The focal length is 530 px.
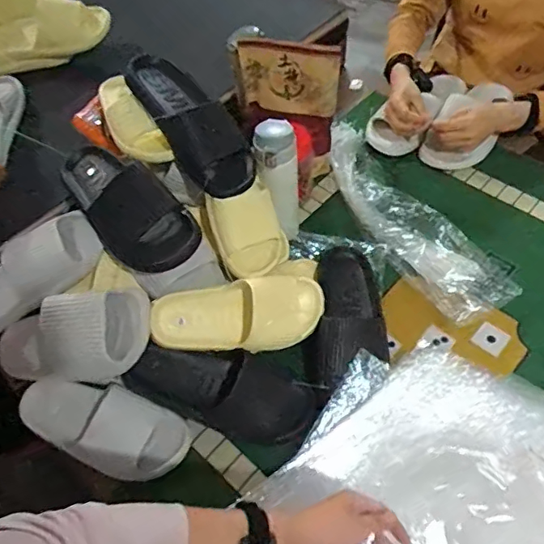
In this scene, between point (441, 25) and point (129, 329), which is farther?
point (441, 25)

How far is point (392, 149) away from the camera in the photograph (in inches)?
38.63

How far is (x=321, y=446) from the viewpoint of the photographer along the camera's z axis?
0.677 metres

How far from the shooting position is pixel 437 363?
2.382 feet

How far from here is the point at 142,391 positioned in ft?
2.302

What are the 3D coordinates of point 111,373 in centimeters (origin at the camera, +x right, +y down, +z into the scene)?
(-21.3, 13.5, 70.1)

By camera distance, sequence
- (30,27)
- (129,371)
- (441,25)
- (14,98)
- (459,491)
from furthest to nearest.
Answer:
1. (441,25)
2. (30,27)
3. (14,98)
4. (129,371)
5. (459,491)

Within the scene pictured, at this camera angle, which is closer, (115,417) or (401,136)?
(115,417)

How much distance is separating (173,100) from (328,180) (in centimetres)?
32.8

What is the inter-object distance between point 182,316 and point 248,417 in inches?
6.48

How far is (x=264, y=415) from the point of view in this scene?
720 mm

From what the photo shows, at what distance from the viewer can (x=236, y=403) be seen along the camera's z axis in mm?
719

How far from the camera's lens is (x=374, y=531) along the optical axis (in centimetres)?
54.0

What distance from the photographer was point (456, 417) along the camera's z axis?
679mm

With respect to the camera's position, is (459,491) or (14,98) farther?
(14,98)

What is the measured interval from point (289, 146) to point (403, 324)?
1.038 ft

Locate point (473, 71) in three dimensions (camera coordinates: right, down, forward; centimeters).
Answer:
(42.4, -42.2, 111.4)

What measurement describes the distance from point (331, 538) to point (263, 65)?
2.321 feet

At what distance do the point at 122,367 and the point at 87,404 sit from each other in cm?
8.2

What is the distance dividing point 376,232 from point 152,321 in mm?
399

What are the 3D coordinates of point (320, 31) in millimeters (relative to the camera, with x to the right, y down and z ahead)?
(98, -490, 1075)

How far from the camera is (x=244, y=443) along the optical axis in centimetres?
71.3

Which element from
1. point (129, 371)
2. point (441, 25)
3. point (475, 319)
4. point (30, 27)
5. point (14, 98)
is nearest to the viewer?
point (129, 371)
